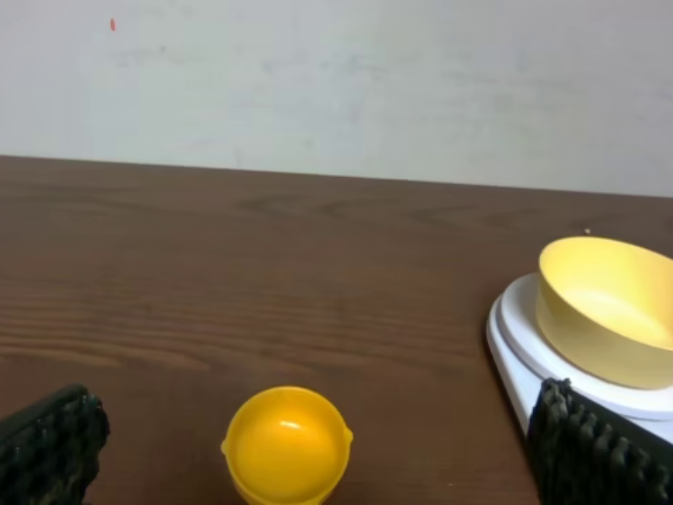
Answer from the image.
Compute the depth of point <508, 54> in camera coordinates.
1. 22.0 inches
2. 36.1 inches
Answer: 1
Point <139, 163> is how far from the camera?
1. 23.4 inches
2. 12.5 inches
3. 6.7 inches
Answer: 1
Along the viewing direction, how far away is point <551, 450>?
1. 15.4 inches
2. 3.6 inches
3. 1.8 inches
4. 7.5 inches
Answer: 2
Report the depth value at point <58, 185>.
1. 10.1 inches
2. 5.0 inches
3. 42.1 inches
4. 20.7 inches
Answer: 4
